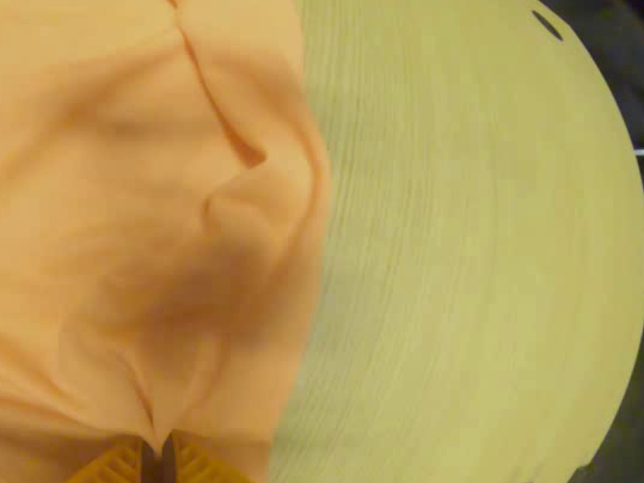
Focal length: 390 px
* **closest to lens, point 443,207 or point 186,182:** Point 186,182.
